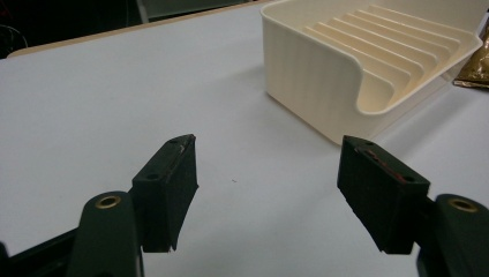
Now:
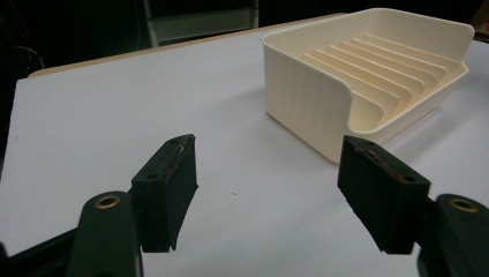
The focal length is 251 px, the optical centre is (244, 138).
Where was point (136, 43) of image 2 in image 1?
[125, 19]
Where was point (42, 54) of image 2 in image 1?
[25, 33]
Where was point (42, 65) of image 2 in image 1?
[26, 44]
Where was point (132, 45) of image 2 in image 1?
[121, 22]
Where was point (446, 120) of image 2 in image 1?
[456, 97]
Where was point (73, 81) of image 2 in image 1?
[56, 61]
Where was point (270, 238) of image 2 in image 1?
[273, 228]
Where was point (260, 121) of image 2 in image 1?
[259, 102]
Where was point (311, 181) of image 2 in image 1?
[315, 166]
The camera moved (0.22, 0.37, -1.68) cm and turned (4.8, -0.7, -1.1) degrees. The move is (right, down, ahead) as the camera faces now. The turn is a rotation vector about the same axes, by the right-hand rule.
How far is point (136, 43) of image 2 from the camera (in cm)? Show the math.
In image 1: (125, 19)
Lens distortion: small
With the camera's turn undone = (125, 19) rotated by (-4.8, 0.7, 1.1) degrees = (135, 42)
Disparity in x = 135 - 136 = -1 px, too small to triangulate
Depth ≈ 164.8 cm
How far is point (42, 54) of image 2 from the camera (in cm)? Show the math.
In image 1: (25, 33)
Lens distortion: small
With the camera's turn undone = (25, 33) rotated by (-4.8, 0.7, 1.1) degrees = (39, 54)
Disparity in x = 39 - 42 = -3 px, too small to triangulate
Depth ≈ 148.1 cm
